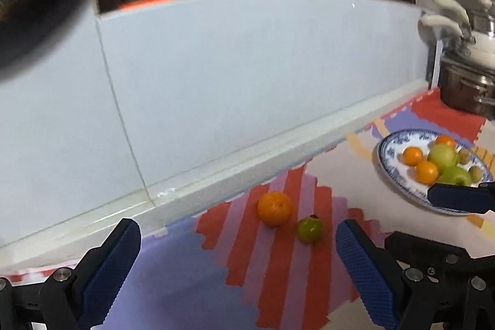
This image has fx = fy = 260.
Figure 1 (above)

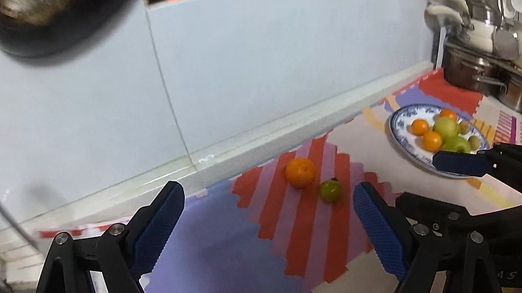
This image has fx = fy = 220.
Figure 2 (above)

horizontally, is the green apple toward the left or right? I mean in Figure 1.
right

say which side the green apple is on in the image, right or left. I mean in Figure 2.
right

